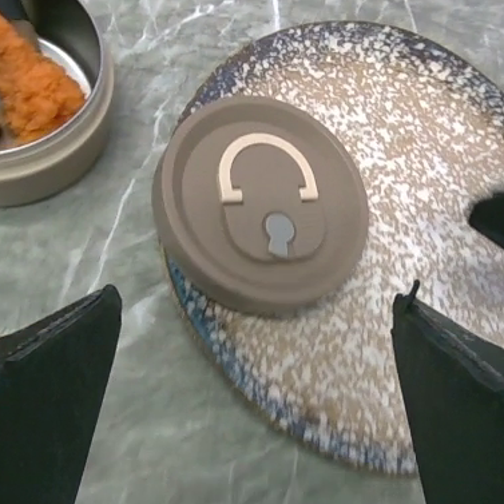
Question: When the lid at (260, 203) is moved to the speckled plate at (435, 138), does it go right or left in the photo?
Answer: right

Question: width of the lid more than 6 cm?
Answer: yes

